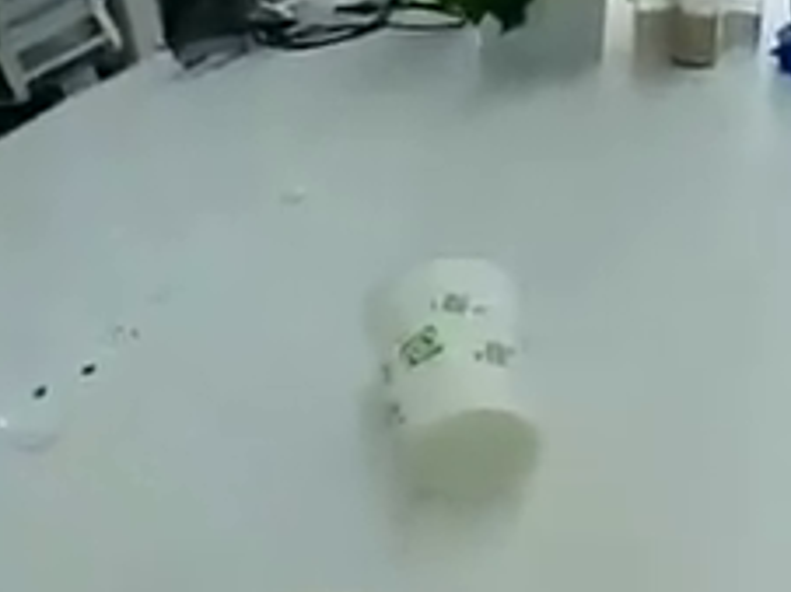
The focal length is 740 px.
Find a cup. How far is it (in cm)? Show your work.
Pixel: (442, 324)
Edge pixels: (433, 264), (479, 495)
Size in the image = √((479 − 433)² + (495 − 264)²) = 236 px
Actual size ≈ 9.6 cm
Distance = focal length × actual size ÷ size in the image = 740 × 9.6 ÷ 236 = 30.1 cm
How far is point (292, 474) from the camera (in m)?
0.315
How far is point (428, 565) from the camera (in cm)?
27.5
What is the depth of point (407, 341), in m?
0.291
